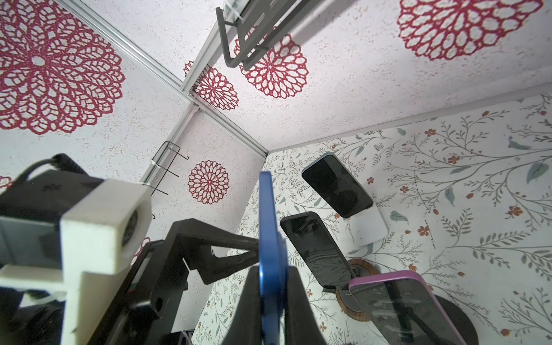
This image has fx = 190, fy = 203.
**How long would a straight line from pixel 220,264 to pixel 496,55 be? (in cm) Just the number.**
51.4

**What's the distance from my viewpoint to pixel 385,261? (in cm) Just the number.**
34.6

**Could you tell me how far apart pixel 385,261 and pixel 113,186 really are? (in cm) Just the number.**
40.5

